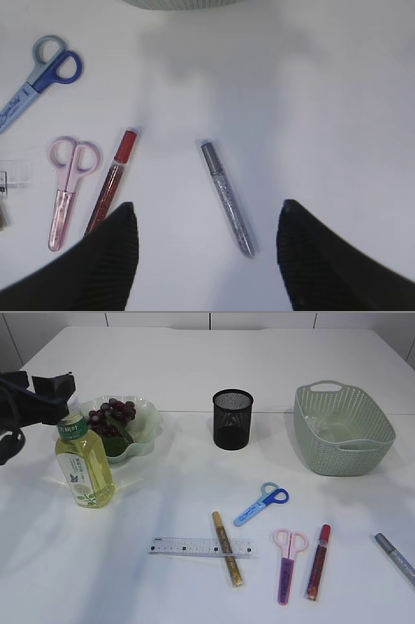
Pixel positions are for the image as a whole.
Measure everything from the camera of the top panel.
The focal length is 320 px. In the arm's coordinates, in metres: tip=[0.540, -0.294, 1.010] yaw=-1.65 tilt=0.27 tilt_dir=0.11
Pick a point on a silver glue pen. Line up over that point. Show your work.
Silver glue pen: at (226, 197)
Going straight down, the gripper lands at: (212, 134)
Error right in the image ≈ 0.015 m
Error up in the image ≈ -0.063 m
Image right, in the arm's axes = (cos(yaw), sin(yaw)) = (cos(-1.65), sin(-1.65)) = (-0.079, -0.997)
Image up, in the arm's axes = (-sin(yaw), cos(yaw)) = (0.997, -0.079)
Move = error right × image right + error up × image up = 0.015 × (-0.079, -0.997) + (-0.063) × (0.997, -0.079) = (-0.064, -0.010) m
Target = tip + move = (0.540, -0.294) + (-0.064, -0.010) = (0.476, -0.304) m
Length of the move = √((-0.064)² + (-0.010)²) = 0.065 m
Already lined up (within 0.02 m)? 0.065 ≥ 0.02, so no
